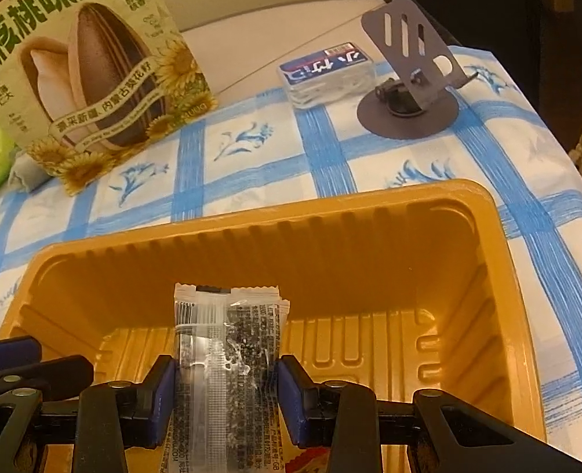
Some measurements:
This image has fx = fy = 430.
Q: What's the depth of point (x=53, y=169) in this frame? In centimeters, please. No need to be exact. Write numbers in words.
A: thirty-nine centimetres
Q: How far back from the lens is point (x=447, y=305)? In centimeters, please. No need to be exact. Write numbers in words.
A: twenty-one centimetres
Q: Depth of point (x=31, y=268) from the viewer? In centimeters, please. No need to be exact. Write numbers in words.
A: twenty-five centimetres
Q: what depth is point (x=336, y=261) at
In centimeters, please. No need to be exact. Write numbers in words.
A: twenty-two centimetres
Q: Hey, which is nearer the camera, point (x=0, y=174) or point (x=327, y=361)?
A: point (x=327, y=361)
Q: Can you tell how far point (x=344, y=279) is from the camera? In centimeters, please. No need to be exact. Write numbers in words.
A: twenty-three centimetres
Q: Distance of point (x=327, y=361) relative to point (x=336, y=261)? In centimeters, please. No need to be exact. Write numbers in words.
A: five centimetres
